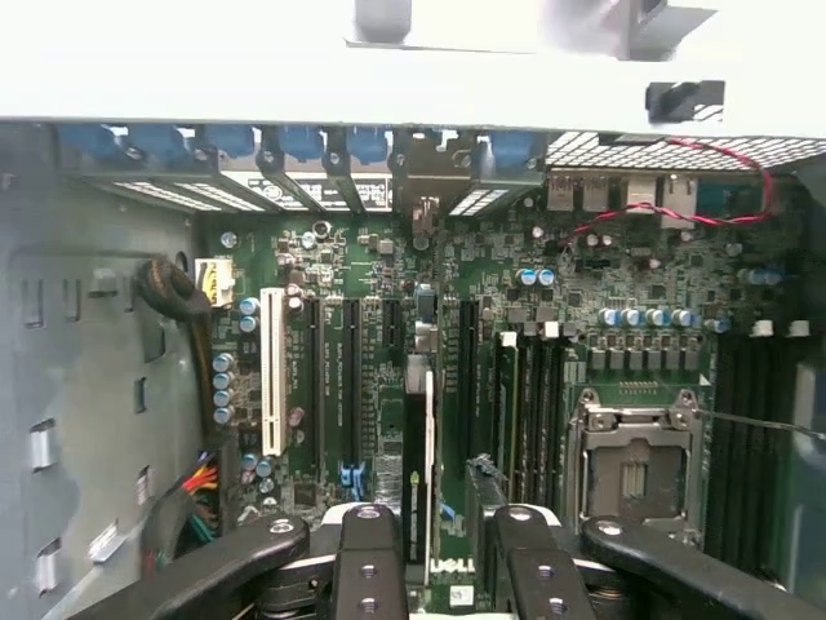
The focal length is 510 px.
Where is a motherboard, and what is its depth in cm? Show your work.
Pixel: (391, 394)
Endpoints: (223, 425), (719, 375)
Apparent size = √((719 - 223)² + (425 - 375)²) = 499 px
True size ≈ 27.3 cm
Distance = focal length × true size / apparent size = 510 × 27.3 / 499 = 27.9 cm
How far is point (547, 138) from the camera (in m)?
0.154
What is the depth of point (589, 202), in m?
0.254
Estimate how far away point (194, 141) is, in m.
0.153
